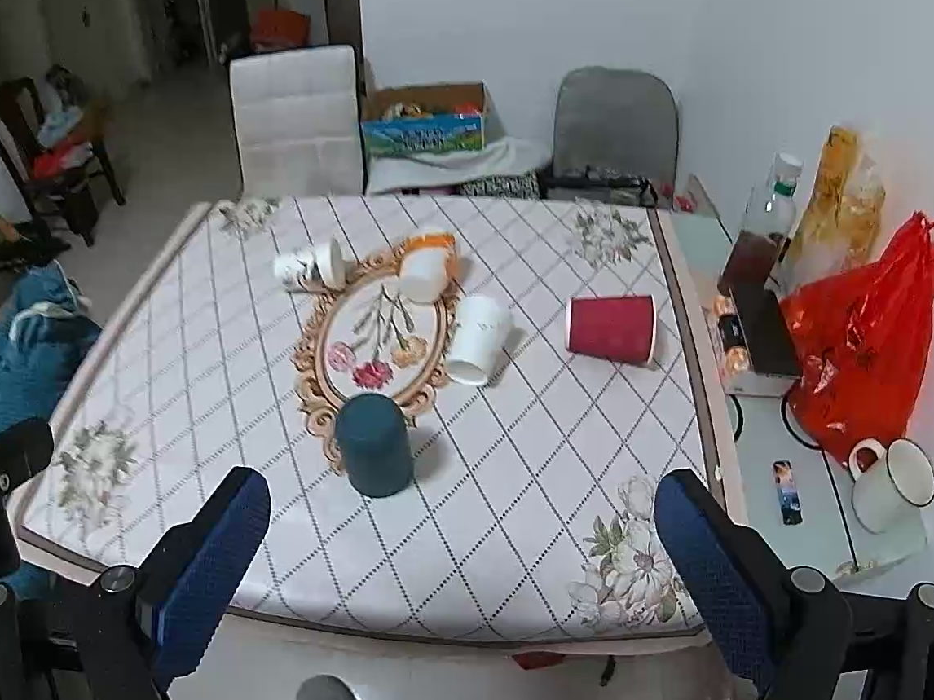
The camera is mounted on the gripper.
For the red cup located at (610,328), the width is 8 centimeters.
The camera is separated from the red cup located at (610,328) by 64 centimeters.
